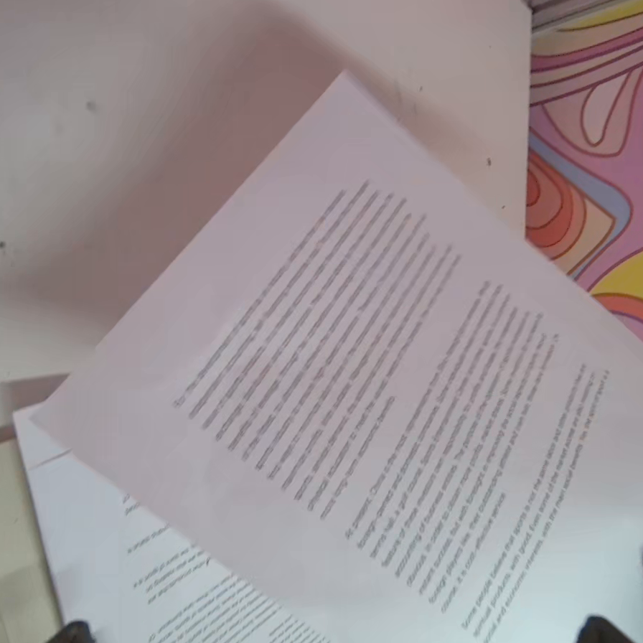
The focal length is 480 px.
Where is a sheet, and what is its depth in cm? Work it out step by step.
Position in the image: (399, 425)
Endpoints: (303, 617), (590, 298)
Apparent size = sqrt((590 - 303)^2 + (617 - 298)^2) = 429 px
Actual size ≈ 19.9 cm
Depth = focal length * actual size / apparent size = 480 * 19.9 / 429 = 22.3 cm
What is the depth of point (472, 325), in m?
0.222
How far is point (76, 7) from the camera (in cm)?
20.9
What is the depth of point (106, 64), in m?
0.221
